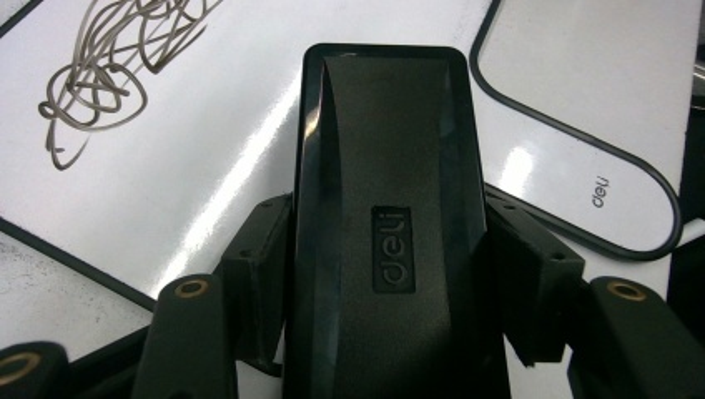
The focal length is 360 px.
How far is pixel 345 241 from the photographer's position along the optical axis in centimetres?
7.8

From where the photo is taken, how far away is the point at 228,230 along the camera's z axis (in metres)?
0.115

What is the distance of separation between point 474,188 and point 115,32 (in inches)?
5.67

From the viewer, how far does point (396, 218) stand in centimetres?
8.0

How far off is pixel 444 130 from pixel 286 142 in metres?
0.061

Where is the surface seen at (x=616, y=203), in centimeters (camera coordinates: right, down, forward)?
(9.5, 0.1, 12.9)

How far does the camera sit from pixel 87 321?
0.345ft

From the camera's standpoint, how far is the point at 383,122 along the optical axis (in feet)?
0.286

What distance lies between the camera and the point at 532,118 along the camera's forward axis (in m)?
0.139

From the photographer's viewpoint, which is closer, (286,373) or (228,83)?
(286,373)

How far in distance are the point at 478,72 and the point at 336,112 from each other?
0.276 ft

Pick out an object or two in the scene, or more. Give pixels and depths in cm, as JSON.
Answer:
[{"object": "scribble", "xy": [108, 57], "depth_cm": 13.3}, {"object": "eraser", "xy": [386, 125], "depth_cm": 8.7}]

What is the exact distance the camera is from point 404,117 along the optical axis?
8.8 centimetres

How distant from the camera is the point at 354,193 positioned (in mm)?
81

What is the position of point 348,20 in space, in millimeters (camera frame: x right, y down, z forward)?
(-2, -74, 149)

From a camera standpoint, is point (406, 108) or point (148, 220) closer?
point (406, 108)

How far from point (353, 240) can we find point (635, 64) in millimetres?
163

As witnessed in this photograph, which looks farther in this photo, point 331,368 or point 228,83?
point 228,83
